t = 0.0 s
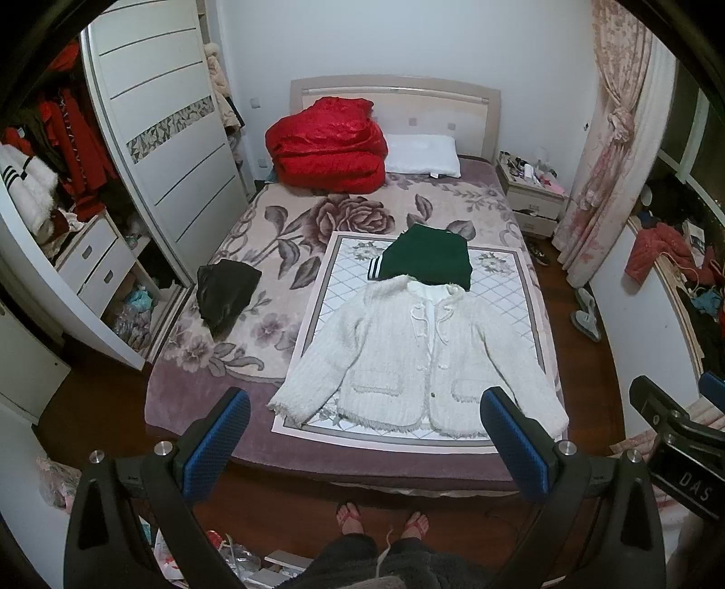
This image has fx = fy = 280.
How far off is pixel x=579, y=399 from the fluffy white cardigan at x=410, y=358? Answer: about 1176 millimetres
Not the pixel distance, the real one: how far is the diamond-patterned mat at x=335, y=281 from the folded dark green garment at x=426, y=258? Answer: about 367 millimetres
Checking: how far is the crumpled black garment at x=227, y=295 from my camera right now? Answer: about 961 millimetres
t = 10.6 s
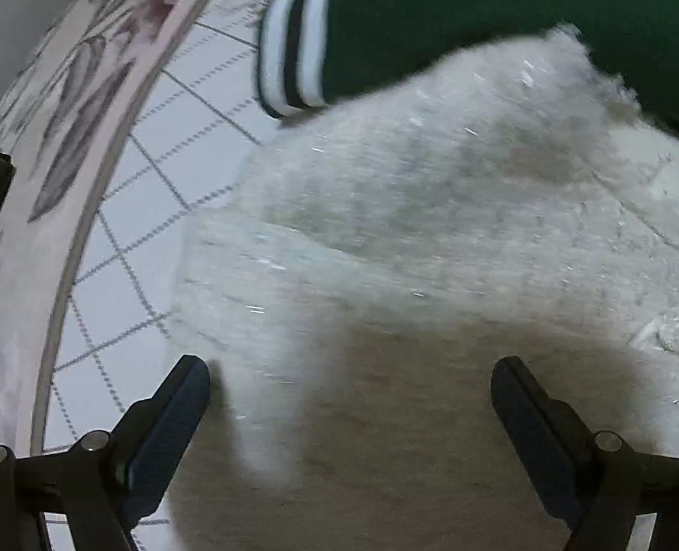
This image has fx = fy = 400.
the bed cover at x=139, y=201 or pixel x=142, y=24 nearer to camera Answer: the bed cover at x=139, y=201
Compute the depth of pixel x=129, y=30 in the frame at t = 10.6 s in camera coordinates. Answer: about 397 millimetres
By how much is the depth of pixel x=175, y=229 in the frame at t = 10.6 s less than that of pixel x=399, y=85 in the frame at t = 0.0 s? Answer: 1186 millimetres
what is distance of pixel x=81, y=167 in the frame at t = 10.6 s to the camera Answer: about 324 millimetres
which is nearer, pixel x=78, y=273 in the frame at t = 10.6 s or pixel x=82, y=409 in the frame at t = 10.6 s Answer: pixel x=82, y=409 in the frame at t = 10.6 s
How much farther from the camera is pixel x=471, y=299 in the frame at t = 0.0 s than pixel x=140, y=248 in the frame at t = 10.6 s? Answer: 757 millimetres
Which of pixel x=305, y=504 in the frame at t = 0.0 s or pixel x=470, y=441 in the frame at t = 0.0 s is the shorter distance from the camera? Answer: pixel x=470, y=441 in the frame at t = 0.0 s
